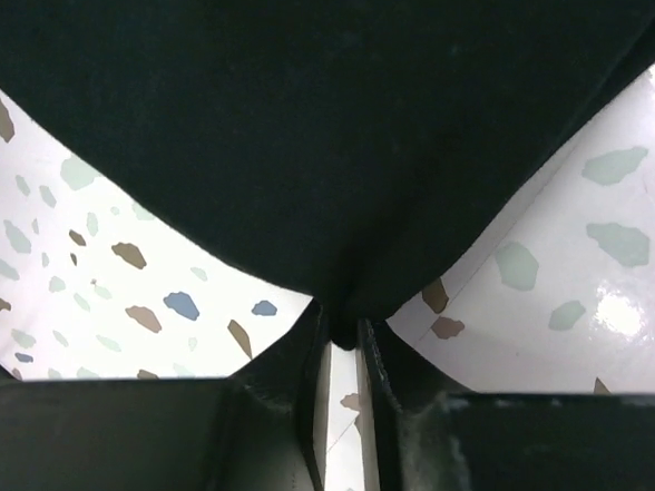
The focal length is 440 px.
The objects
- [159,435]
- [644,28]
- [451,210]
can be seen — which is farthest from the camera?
[451,210]

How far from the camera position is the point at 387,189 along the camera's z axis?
0.440 ft

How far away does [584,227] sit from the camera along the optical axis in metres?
0.114

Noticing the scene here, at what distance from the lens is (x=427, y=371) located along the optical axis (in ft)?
0.271

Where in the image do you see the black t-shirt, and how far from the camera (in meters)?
(316, 115), 0.137 meters

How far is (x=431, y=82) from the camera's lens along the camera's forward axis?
12.1 centimetres

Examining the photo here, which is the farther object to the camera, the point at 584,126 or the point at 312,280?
the point at 312,280

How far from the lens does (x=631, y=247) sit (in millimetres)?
110

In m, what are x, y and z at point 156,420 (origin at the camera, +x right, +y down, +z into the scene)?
(-0.012, 0.013, 0.032)

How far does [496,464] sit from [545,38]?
109 millimetres

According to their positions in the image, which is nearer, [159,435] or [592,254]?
[159,435]

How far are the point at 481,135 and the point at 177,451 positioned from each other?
0.112 m

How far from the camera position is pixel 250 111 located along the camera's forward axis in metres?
0.145

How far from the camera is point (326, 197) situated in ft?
0.469

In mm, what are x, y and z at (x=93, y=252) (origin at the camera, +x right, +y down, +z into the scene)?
(-106, 3, 202)

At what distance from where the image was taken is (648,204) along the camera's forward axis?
10.6 centimetres

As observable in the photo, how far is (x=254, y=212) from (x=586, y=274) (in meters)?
0.106

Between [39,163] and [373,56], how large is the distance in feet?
0.522
